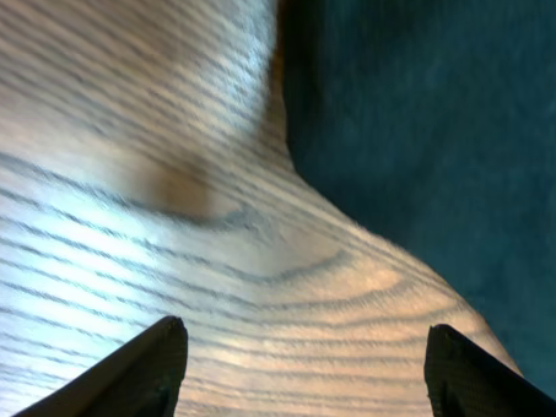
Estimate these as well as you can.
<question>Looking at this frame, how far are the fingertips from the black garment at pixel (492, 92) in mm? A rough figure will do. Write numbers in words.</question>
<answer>Ninety-one millimetres</answer>
